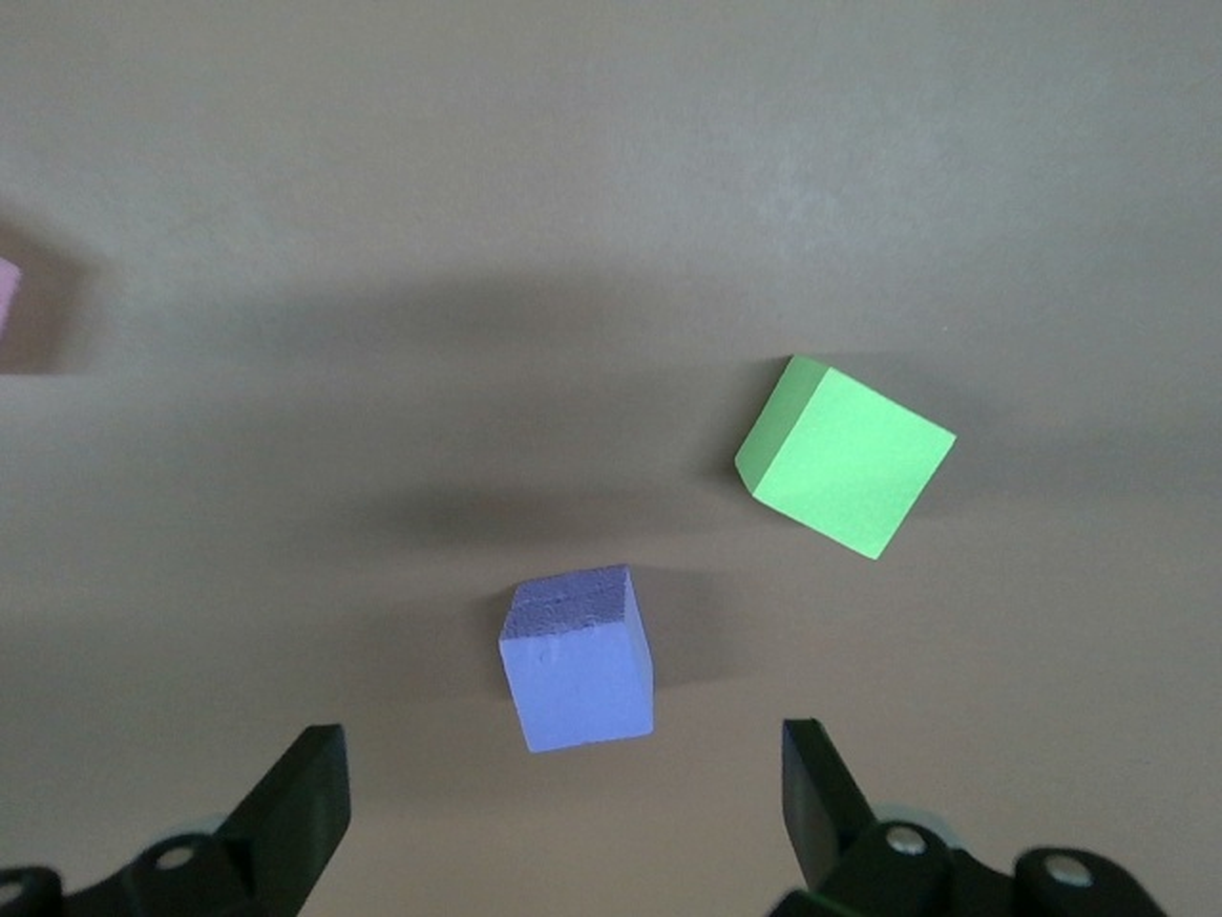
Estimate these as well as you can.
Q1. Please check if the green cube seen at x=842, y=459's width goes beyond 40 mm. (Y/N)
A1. Y.

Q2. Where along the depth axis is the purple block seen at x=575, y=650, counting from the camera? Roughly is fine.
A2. About 323 mm.

